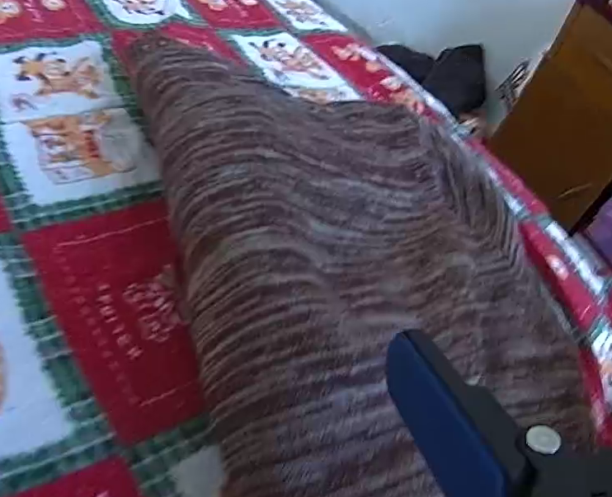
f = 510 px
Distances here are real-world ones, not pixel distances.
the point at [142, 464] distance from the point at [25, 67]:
23 centimeters
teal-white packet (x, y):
No teal-white packet visible
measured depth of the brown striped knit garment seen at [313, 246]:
19 centimeters
